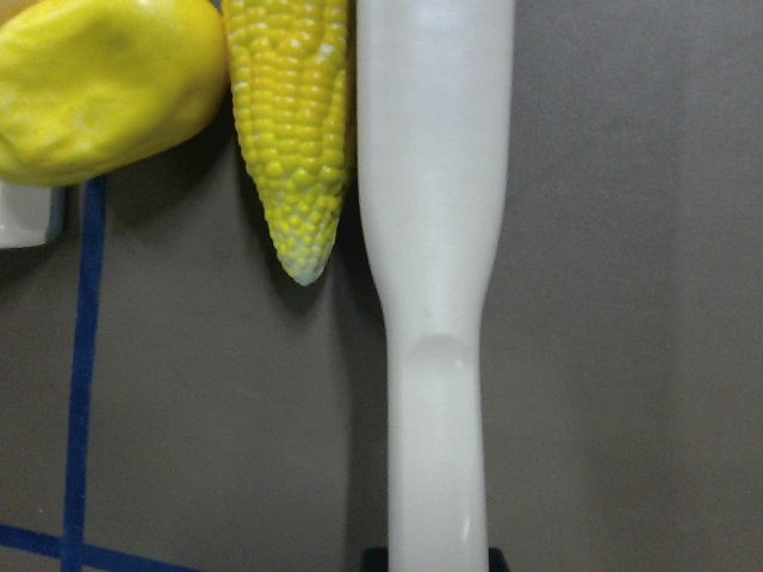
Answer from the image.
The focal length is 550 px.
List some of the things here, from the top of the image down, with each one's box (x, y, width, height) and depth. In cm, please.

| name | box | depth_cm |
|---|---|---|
| yellow corn cob | [223, 0, 132, 285] | 15.9 |
| white plastic object | [356, 0, 158, 572] | 13.5 |
| yellow plastic fruit | [0, 0, 229, 186] | 16.3 |
| white plastic object | [0, 181, 64, 68] | 20.9 |

